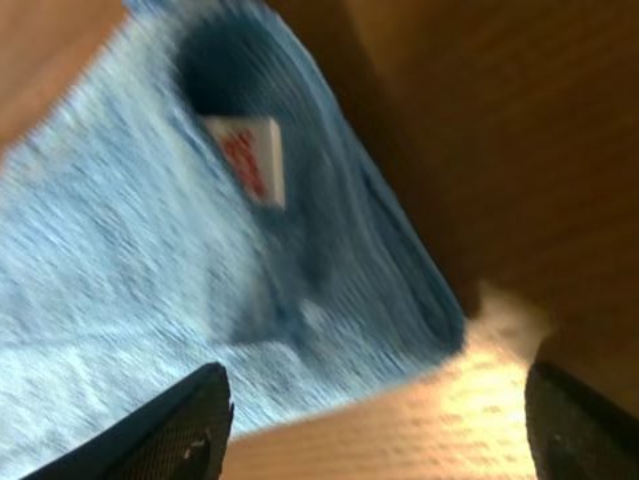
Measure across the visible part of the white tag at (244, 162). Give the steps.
Real size ≈ 1.8 cm
Opposite edges: (244, 118), (244, 188)
Size in pixels = 188 - 118 = 70 px
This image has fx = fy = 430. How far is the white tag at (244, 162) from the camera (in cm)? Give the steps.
Depth = focal length · real size / size in pixels = 430 · 1.8 / 70 = 11.1 cm
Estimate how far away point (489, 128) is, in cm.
8.8
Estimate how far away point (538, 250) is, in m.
0.089
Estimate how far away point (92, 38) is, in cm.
13.5
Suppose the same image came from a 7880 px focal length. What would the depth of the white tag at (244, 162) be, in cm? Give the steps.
Depth = focal length · real size / size in pixels = 7880 · 1.8 / 70 = 202.6 cm
